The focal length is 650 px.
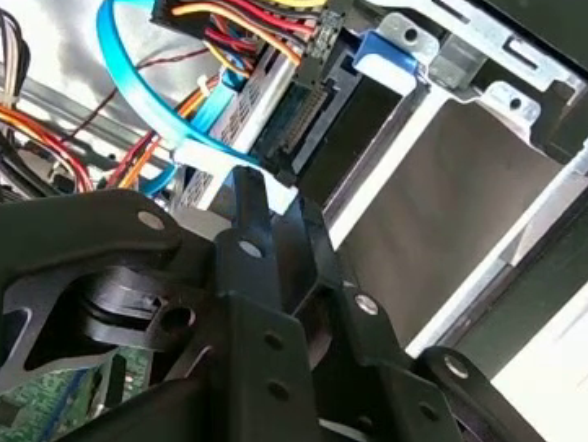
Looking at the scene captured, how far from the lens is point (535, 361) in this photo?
43.2 centimetres

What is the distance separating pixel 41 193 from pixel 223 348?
20.4 centimetres

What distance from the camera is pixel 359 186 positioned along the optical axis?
196mm

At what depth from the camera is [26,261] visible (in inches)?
3.32

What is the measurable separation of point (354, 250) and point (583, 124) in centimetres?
17.0

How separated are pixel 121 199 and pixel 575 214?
0.130 meters

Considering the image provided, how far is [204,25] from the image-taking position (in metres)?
0.173

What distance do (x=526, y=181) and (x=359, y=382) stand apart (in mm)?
122

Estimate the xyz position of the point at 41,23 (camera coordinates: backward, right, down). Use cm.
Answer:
(-30.7, -12.3, -9.6)

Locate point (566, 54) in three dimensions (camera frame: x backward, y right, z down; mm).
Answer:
(-163, 64, -39)

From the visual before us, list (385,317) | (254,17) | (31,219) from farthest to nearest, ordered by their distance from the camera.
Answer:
(254,17), (385,317), (31,219)

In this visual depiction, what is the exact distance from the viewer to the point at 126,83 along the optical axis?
0.547 ft

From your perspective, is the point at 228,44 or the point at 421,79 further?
the point at 228,44

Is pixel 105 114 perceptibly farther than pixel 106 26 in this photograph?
Yes

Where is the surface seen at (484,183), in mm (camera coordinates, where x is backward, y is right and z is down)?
(-245, 69, -13)

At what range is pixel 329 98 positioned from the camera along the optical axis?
0.183 meters

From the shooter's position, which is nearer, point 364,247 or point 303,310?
point 303,310

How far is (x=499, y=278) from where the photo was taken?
0.643 ft

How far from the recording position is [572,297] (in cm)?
19.5

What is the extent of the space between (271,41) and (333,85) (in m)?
0.026

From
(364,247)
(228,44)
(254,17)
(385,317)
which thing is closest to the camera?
(385,317)

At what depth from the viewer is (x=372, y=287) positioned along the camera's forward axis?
11.80 inches
